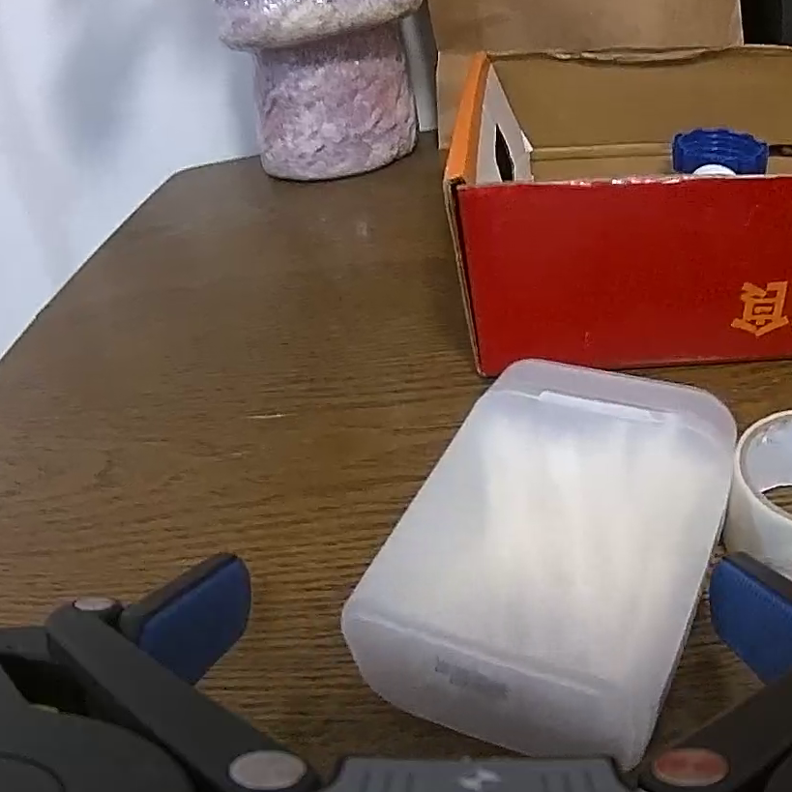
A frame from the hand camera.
Suppose a sheet of paper hides the photo's left half. Would most of the box at pixel (590, 257) be hidden?
1) yes
2) no
2
If we cropped this photo down to only its left half, would the part of the box at pixel (590, 257) still be in it?
1) no
2) yes
1
